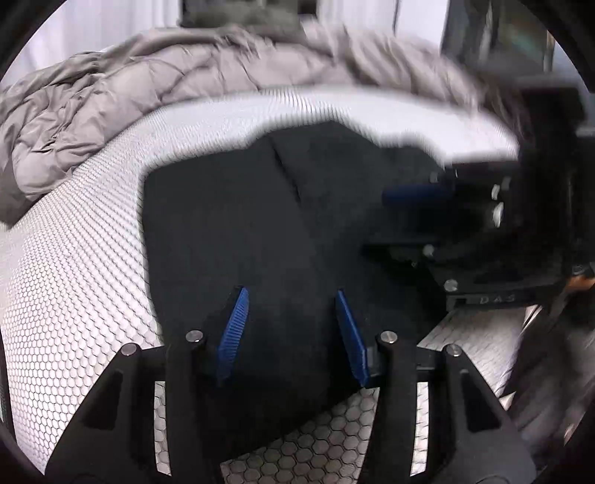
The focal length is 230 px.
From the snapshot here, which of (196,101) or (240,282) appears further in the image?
(196,101)

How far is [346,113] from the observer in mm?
372

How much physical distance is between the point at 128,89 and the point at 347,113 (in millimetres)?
461

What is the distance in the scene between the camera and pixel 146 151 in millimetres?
295

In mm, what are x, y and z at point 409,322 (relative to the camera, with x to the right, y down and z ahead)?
(75, 53, 126)

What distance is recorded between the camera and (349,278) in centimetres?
14.1

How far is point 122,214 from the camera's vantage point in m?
0.211

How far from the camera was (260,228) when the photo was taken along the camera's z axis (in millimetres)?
164

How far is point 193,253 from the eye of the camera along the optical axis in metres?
0.156

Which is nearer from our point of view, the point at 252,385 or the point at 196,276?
the point at 252,385

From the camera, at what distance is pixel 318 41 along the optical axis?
42.1 centimetres

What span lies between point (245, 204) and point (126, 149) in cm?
31.3

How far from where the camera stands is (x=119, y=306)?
5.77 inches

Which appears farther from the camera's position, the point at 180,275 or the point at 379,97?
the point at 379,97

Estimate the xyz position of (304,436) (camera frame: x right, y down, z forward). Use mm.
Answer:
(7, 113, 96)

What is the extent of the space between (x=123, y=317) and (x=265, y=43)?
2.018 feet

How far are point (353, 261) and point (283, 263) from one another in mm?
46

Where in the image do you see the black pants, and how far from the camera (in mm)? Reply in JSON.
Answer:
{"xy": [238, 231], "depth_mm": 163}

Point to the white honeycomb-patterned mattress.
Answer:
(74, 283)
